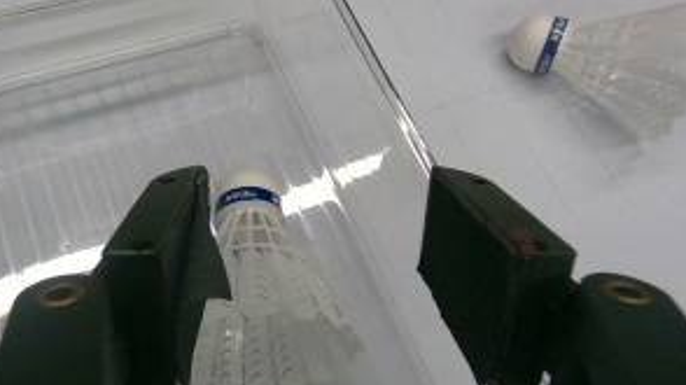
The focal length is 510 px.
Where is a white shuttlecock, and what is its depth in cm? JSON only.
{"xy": [631, 59], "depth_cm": 29.4}
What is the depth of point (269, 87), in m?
0.324
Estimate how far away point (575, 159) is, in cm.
31.7
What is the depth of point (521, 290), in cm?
8.0
